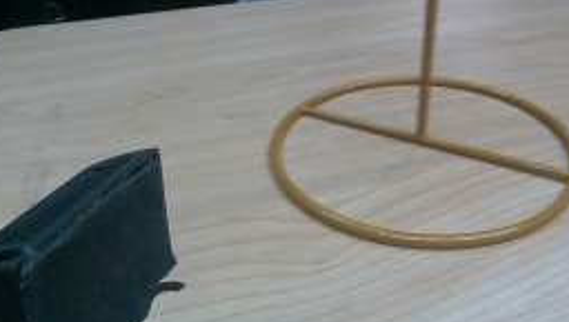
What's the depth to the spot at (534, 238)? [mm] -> 186
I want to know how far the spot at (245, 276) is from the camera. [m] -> 0.187
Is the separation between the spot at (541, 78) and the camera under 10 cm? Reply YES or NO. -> NO.
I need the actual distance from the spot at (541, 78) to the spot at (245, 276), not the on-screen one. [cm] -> 24.5
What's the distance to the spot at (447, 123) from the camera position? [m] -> 0.269
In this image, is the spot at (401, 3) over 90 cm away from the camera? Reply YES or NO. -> NO.
